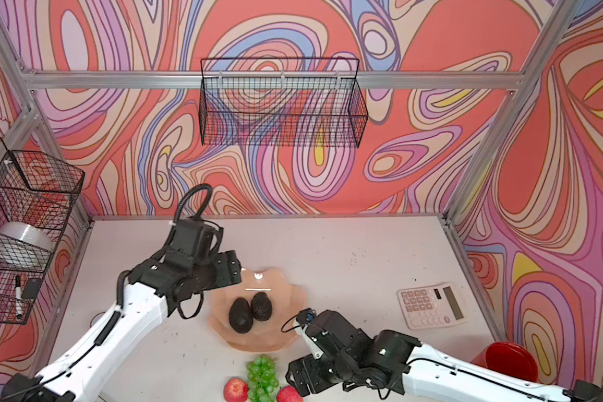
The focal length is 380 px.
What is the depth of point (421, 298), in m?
1.024
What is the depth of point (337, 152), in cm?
111.5
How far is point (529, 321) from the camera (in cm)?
93.5
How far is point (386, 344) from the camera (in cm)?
57.2
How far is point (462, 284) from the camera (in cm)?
107.9
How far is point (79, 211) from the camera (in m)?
1.208
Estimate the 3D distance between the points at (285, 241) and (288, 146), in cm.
29.1
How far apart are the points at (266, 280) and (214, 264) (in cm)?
31.7
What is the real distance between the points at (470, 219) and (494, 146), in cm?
22.7
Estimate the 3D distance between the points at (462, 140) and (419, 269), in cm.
38.2
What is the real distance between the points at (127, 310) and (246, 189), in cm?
75.9
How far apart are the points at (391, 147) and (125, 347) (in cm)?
92.8
